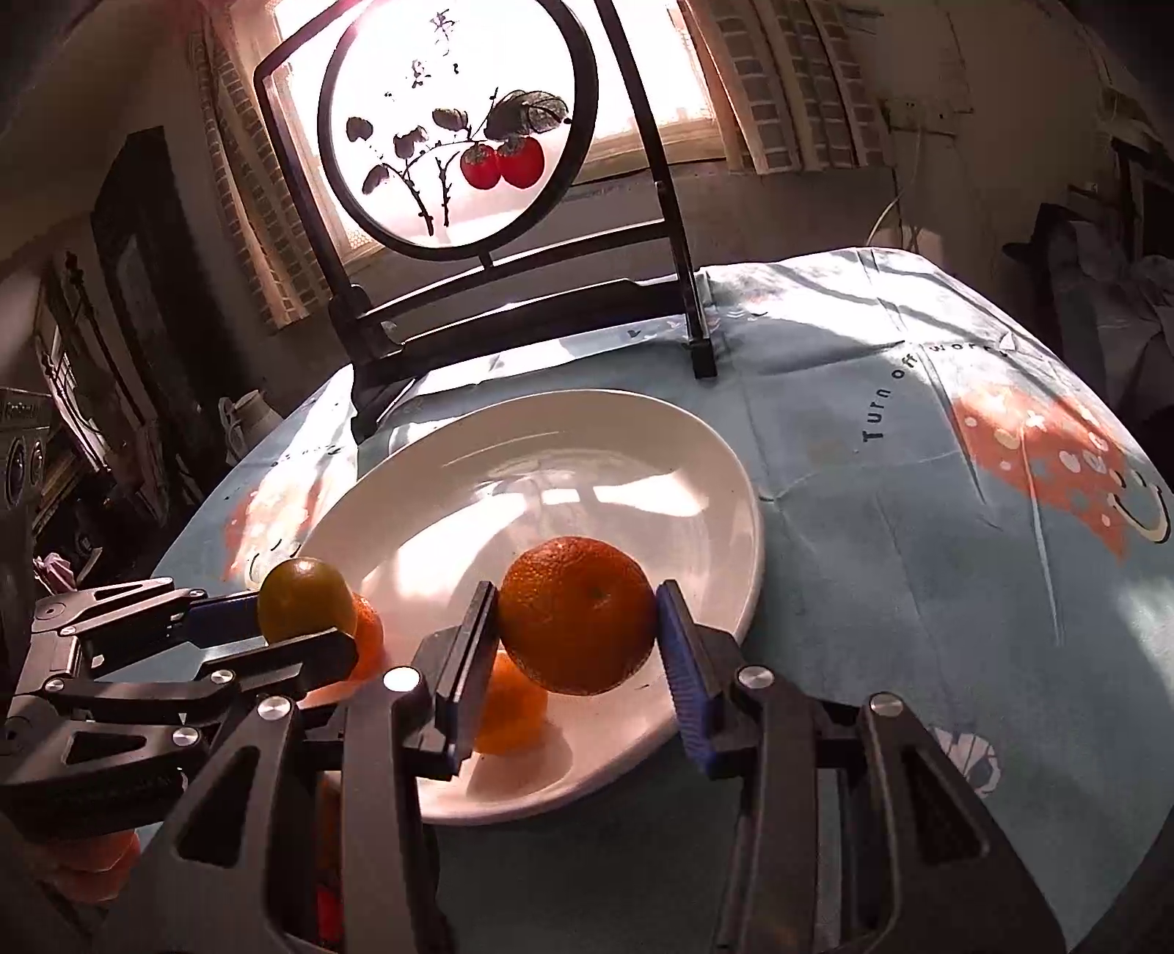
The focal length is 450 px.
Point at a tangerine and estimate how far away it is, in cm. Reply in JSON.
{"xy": [577, 604], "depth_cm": 10.6}
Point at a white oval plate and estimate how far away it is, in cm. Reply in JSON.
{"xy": [629, 472], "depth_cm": 25.2}
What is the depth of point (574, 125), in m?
0.259
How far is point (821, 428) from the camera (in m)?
0.227
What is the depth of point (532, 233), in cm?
90.7
